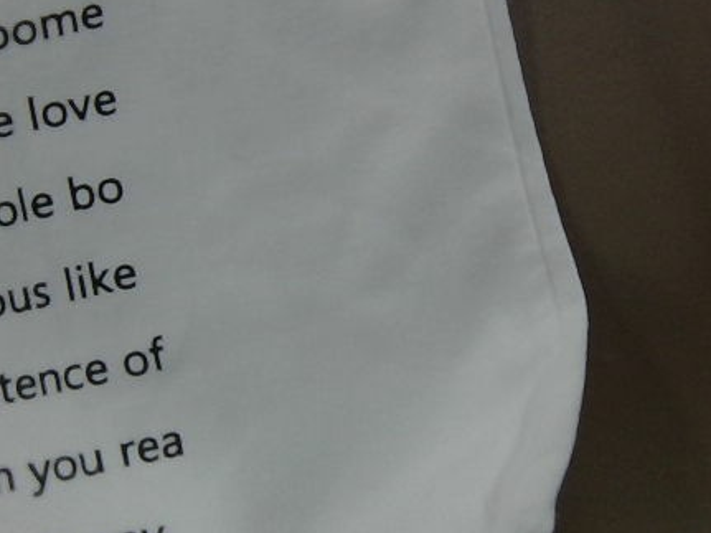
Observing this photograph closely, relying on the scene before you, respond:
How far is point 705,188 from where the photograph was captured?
0.189m

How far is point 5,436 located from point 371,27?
5.56 inches

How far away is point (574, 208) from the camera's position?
0.629 ft

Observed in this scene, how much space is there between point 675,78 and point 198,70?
12.2 centimetres

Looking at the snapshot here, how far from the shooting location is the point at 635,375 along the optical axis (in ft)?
0.625

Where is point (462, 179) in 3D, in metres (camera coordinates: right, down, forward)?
(0.027, -0.022, 0.191)

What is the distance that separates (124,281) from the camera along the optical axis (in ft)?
0.651

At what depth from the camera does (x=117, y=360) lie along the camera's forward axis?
7.81 inches

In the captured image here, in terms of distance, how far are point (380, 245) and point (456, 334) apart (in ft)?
0.097

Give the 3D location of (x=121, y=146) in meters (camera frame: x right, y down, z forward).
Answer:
(-0.060, -0.031, 0.199)

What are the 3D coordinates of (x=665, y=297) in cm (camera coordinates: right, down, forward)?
(7.8, 0.8, 19.0)

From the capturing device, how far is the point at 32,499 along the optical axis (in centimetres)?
20.0

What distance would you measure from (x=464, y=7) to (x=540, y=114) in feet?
0.109

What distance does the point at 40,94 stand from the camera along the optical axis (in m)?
0.200

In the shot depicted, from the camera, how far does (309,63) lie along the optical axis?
195mm

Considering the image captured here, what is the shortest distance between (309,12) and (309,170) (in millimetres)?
41

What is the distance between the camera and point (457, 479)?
0.188 meters

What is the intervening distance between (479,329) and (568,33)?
0.079 m
